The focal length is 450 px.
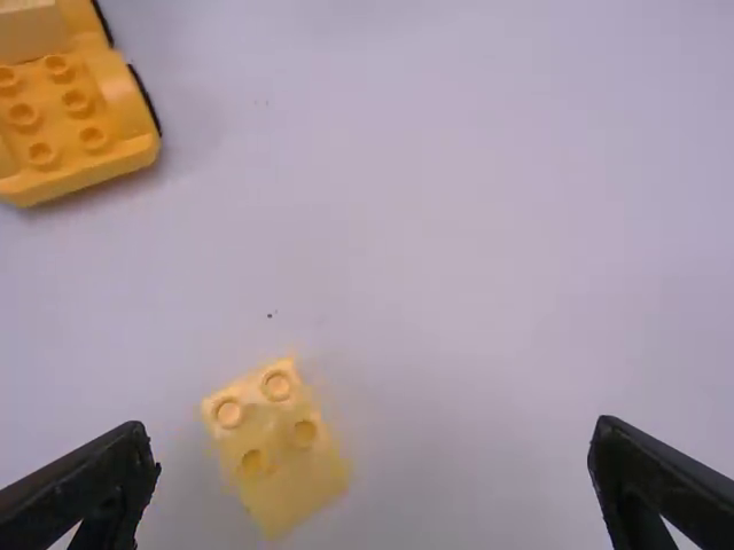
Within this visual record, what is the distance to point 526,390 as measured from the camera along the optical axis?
178 mm

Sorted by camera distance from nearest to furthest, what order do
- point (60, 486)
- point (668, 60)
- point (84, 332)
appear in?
1. point (60, 486)
2. point (84, 332)
3. point (668, 60)

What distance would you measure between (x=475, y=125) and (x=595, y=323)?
0.108 metres

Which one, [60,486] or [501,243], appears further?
[501,243]

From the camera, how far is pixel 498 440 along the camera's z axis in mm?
168

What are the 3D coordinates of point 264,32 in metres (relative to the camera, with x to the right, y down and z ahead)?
(-0.048, -0.115, 0.208)

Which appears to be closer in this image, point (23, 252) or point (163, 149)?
point (23, 252)

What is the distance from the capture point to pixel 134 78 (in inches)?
6.21

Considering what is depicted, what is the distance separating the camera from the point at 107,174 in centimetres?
15.4

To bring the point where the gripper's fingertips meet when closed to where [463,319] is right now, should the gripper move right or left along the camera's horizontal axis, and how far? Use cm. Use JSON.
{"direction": "right", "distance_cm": 3.8}

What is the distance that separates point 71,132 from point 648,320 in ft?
0.794

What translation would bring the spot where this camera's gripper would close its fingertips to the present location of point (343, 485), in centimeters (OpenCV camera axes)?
(-0.8, 2.8, 4.3)

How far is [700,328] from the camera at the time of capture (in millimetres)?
208

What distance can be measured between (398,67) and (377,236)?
0.306 feet

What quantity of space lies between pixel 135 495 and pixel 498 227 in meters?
0.166

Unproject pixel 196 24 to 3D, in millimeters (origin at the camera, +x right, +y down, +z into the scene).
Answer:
(-77, -115, 201)

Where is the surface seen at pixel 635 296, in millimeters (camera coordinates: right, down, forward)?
(123, 7, 205)

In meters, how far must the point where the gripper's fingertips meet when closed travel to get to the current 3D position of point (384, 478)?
0.069

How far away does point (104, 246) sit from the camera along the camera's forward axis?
0.525ft

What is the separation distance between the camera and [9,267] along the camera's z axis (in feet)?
0.494

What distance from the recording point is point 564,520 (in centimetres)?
16.4

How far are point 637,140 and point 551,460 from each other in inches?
6.97

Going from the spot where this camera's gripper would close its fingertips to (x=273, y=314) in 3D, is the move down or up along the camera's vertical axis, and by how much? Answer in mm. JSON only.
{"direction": "up", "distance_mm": 22}

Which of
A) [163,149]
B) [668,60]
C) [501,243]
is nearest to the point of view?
[163,149]

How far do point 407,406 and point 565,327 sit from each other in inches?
3.11

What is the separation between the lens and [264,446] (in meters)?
0.131
